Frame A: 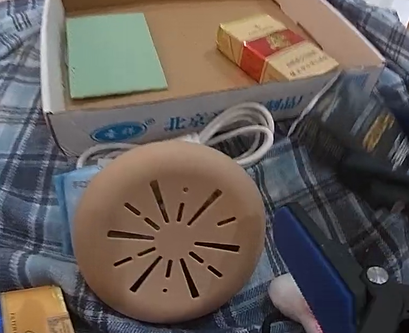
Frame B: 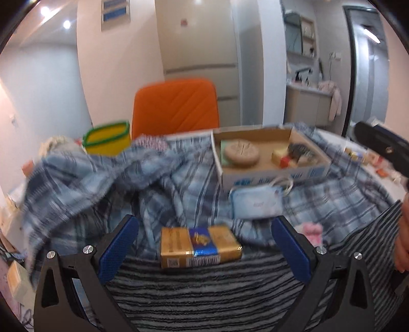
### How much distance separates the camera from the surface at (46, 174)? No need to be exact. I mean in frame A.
~18 cm

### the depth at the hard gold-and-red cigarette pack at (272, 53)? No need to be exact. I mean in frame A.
~23 cm

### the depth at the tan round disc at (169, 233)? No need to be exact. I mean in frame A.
~13 cm

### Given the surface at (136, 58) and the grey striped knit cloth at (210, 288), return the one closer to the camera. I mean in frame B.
The grey striped knit cloth at (210, 288)

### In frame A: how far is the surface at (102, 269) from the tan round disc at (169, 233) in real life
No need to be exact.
~3 cm

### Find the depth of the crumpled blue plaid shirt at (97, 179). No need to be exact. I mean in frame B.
~14 cm

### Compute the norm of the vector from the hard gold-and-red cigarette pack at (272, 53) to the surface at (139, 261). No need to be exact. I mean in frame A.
~18 cm

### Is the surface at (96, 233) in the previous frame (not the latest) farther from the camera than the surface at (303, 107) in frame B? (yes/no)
No

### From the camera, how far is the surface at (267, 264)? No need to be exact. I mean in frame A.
~17 cm

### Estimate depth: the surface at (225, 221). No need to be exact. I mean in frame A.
~14 cm

